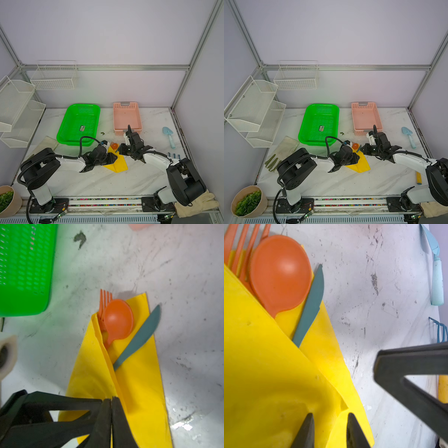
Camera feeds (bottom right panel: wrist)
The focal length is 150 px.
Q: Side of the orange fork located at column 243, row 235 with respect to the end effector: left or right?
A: Looks like left.
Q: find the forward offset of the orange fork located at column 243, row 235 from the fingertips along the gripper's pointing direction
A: 5.1 centimeters.
